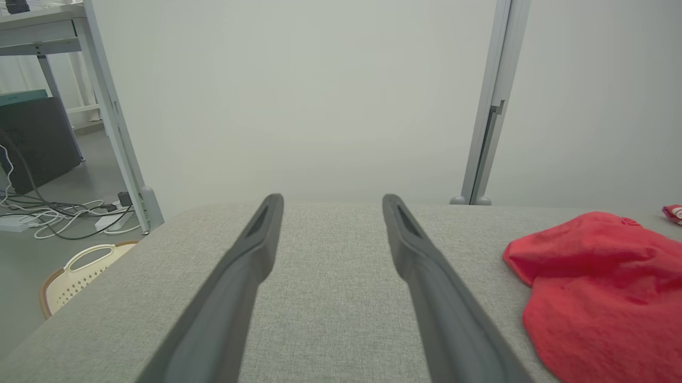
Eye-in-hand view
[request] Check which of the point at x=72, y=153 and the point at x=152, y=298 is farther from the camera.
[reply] the point at x=72, y=153
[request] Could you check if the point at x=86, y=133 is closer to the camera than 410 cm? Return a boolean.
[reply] true
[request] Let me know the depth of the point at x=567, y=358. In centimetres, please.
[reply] approximately 18.4 cm
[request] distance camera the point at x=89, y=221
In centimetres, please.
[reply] approximately 116.8 cm
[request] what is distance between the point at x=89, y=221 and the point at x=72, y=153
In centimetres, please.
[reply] approximately 94.2 cm
